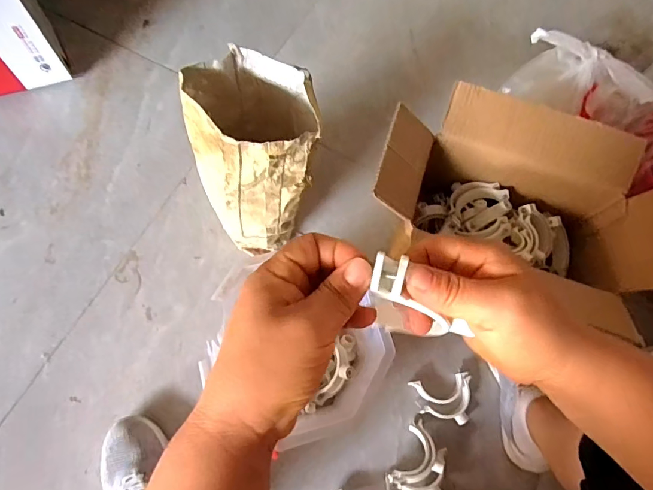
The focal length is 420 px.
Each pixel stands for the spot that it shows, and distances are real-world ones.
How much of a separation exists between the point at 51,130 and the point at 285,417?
0.929 metres

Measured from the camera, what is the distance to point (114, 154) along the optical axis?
2.823 ft

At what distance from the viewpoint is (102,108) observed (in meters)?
0.909

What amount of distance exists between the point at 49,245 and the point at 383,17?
0.895 metres

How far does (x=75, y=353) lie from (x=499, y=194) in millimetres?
781

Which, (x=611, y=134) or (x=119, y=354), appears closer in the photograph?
(x=611, y=134)

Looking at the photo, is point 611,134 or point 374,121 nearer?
point 611,134

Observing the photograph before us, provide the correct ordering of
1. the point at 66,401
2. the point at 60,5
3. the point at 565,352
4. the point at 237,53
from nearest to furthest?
the point at 565,352 → the point at 237,53 → the point at 66,401 → the point at 60,5

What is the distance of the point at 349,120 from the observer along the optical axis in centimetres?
92.0

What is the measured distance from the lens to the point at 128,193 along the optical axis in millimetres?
828

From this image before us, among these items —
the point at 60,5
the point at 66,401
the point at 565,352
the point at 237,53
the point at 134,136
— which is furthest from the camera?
the point at 60,5

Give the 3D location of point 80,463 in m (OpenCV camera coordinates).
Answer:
(-0.386, 0.343, 0.657)

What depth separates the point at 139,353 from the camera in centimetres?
72.4

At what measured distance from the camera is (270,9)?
1.016 m

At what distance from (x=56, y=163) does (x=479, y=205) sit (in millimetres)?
829

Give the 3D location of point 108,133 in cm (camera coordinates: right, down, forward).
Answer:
(-45.5, -23.2, 88.0)

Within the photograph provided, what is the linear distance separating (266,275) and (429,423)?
581 millimetres

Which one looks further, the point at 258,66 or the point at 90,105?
the point at 90,105

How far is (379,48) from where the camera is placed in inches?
39.42

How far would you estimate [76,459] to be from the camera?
0.657 metres

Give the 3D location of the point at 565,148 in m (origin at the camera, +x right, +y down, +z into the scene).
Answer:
(0.370, -0.150, 0.658)

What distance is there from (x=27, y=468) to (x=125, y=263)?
0.348 meters

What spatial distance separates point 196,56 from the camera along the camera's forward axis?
0.947 metres
